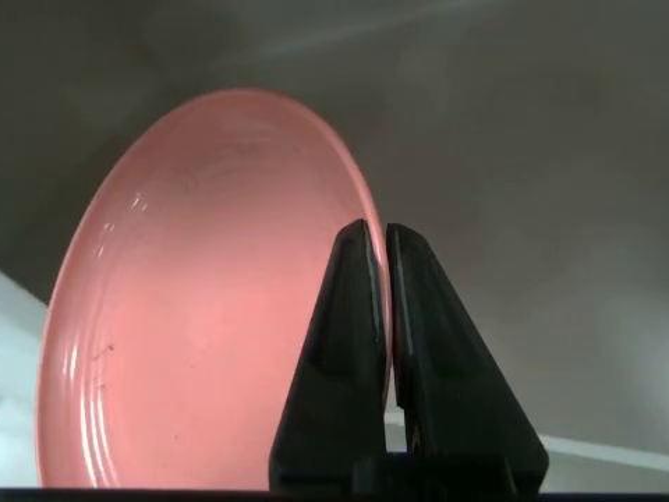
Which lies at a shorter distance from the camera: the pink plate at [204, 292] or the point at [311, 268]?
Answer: The point at [311, 268]
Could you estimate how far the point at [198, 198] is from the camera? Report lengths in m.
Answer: 0.190 m
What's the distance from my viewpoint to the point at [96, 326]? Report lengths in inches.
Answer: 8.1 in
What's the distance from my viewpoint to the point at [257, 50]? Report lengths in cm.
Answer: 64.6 cm
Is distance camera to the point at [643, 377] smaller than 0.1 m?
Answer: No
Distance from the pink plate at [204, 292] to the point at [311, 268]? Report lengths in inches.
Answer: 2.2 in
